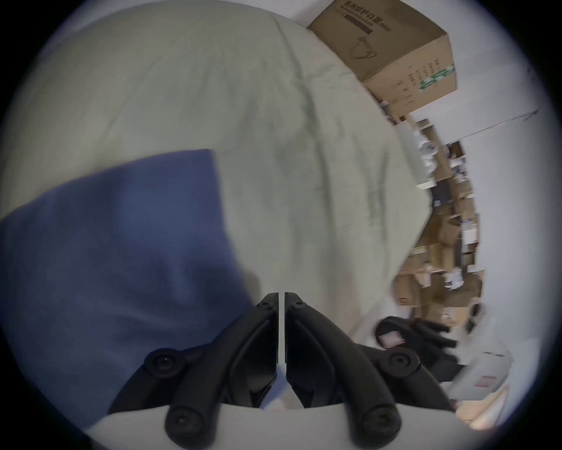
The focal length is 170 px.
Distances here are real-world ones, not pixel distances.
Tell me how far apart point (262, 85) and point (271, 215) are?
0.555 ft

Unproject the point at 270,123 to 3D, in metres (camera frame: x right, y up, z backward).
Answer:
(-0.011, 0.108, -0.155)

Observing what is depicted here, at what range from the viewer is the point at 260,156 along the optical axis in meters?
0.14

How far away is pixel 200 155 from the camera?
0.11m

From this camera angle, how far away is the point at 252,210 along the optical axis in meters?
0.13

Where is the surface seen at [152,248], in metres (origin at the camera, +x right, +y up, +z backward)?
(-0.084, -0.015, -0.087)

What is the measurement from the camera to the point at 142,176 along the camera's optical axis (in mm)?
88

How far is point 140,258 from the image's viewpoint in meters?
0.08

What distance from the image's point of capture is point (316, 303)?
148mm

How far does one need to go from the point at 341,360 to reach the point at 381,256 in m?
0.22

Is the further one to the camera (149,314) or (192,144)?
(192,144)

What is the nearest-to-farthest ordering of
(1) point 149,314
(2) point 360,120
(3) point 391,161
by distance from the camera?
(1) point 149,314
(2) point 360,120
(3) point 391,161

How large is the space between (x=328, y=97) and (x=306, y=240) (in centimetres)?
27.0

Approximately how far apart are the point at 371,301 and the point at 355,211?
0.13 meters

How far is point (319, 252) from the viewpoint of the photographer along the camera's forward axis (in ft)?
0.52

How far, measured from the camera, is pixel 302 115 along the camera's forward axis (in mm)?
184

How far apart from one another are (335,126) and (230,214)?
8.43 inches

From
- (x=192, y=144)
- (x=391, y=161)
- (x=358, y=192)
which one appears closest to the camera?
(x=192, y=144)

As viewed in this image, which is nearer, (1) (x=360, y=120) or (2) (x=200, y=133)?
(2) (x=200, y=133)

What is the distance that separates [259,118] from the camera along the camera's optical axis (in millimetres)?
148

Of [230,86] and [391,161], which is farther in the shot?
[391,161]

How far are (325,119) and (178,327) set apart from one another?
11.54 inches

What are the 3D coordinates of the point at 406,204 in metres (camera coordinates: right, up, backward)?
(0.321, 0.056, -0.349)
